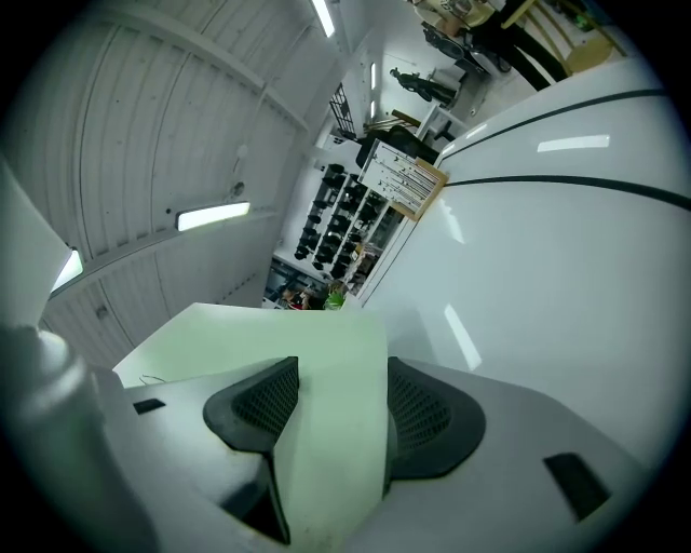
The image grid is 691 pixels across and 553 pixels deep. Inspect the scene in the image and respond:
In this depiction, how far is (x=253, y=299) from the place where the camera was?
14.630ft

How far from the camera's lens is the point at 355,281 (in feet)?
8.819

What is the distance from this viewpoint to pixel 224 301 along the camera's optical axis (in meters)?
3.247

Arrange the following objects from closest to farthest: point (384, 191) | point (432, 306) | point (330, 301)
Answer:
1. point (432, 306)
2. point (384, 191)
3. point (330, 301)

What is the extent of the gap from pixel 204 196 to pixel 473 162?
2668mm

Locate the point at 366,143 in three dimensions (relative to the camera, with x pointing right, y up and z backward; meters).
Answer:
(0.190, 1.038, -1.041)

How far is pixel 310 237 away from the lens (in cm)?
315.3

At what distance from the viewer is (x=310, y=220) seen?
3012mm

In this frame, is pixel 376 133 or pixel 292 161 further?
pixel 292 161

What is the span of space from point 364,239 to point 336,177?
1228 millimetres

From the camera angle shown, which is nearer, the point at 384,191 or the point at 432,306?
the point at 432,306

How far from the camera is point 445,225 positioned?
18.5 centimetres

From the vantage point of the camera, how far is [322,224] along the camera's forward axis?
9.957 feet

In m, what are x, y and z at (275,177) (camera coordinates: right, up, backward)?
(-1.397, 2.128, -3.012)

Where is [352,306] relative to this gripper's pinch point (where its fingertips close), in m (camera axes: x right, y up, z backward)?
(0.032, -0.013, -0.272)

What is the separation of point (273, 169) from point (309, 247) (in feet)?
5.816

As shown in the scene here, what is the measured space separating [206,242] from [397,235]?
284.8 centimetres

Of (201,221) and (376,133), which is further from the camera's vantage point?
(201,221)

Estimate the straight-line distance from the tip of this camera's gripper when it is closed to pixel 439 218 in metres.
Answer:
0.223

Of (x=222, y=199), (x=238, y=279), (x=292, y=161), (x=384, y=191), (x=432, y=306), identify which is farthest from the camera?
(x=238, y=279)

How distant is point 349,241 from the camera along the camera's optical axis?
3.074 meters

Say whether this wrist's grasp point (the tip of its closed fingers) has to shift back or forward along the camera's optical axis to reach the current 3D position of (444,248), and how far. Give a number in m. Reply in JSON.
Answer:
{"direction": "forward", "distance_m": 0.062}

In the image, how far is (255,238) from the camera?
3.429 meters

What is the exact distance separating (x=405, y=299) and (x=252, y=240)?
3878 millimetres

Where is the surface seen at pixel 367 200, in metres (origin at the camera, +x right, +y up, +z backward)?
(0.456, 1.372, -2.708)

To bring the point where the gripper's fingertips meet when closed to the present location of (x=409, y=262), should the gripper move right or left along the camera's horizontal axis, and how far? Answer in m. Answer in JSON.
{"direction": "right", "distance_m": 0.114}

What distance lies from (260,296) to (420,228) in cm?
524.5
